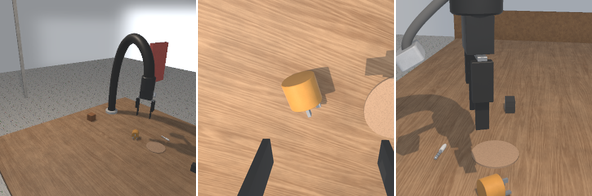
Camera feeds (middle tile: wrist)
Measured along the approach axis, the fingertips are short of the plug @ (302,91) by 9.9 cm.
The side offset from the fingertips to the plug @ (302,91) works out to 2.6 cm to the left.
